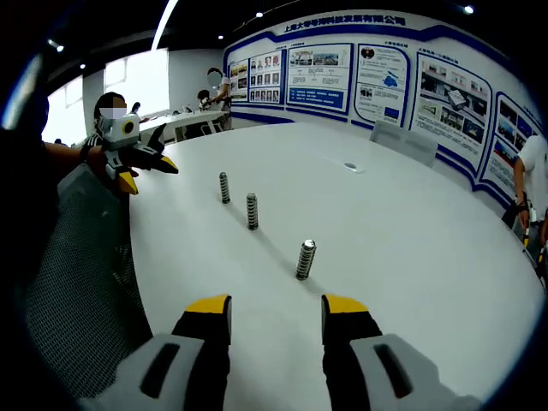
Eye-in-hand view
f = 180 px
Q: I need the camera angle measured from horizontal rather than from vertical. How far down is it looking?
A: 35 deg
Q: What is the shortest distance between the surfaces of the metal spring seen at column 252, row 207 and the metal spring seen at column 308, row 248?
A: 98 mm
